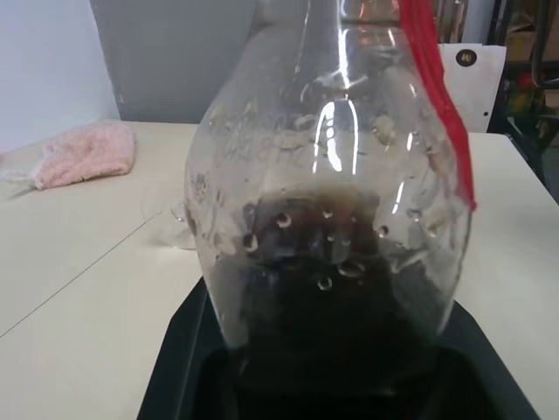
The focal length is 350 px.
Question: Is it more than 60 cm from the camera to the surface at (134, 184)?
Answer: No

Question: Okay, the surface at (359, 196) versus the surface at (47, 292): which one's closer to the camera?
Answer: The surface at (359, 196) is nearer the lens.

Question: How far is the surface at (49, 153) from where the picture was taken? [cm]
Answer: Somewhere near 49.6 cm.

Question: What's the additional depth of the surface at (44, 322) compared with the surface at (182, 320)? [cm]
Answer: by 16.6 cm

